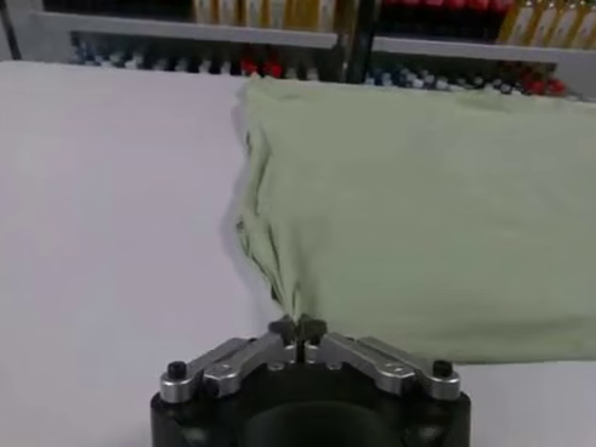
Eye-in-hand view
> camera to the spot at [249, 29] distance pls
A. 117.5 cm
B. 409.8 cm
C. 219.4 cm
A.
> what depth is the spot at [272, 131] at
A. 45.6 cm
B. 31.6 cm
A.
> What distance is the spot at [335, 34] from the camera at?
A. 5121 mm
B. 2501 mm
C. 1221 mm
C.
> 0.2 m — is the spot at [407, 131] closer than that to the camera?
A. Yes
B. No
B.
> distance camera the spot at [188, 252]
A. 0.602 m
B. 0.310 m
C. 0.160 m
B.
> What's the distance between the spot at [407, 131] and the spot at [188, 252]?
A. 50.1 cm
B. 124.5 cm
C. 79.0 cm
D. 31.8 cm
D.
